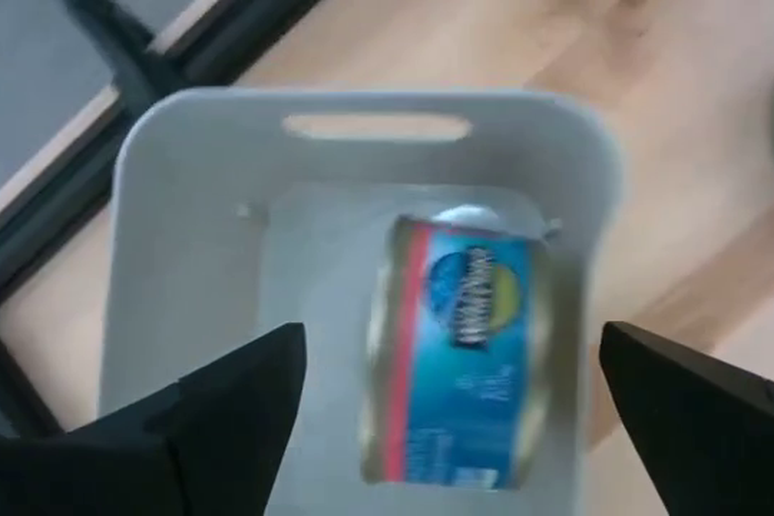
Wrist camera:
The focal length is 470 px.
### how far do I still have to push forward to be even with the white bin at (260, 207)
10.0 centimeters

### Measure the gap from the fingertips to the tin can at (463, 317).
1.1 centimeters

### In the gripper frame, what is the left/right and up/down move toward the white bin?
Left 8.0 centimeters, then up 0.9 centimeters

